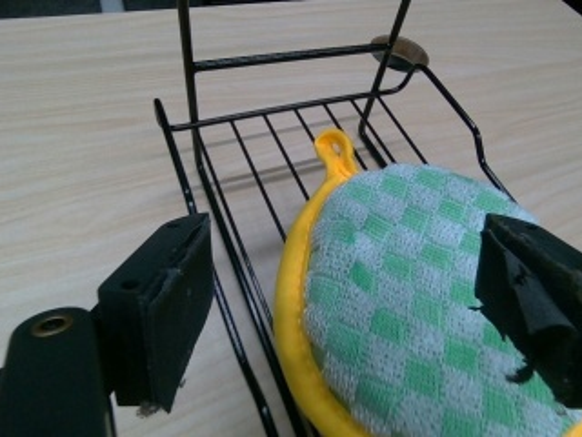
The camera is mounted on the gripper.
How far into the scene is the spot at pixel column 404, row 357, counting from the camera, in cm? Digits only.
11.6
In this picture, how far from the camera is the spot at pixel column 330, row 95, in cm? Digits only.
27.7
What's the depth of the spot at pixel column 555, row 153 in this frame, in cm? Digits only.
27.0
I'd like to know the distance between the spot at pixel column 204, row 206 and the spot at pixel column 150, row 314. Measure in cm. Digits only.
15.0
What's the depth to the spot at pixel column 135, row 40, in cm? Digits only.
28.2
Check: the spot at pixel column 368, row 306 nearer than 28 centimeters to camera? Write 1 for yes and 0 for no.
1
